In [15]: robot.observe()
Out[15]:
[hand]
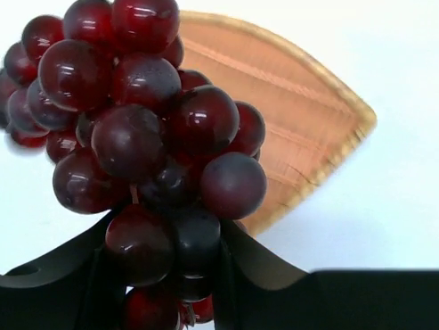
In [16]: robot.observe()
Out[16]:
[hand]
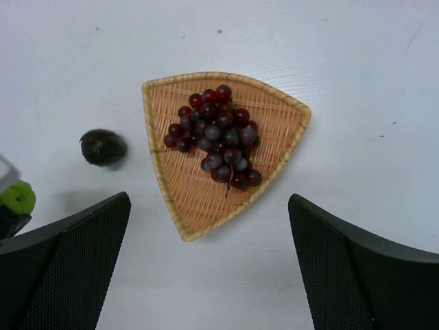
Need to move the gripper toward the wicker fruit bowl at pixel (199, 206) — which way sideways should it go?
Left
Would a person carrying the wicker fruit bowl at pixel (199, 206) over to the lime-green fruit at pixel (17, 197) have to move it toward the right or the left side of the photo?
Left
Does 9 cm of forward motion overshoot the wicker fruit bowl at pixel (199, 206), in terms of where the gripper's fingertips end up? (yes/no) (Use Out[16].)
No
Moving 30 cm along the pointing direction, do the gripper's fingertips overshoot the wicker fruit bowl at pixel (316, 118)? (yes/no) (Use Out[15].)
Yes
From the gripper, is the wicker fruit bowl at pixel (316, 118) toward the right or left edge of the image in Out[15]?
Right
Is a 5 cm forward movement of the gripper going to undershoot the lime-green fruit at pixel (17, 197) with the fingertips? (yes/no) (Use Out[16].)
Yes
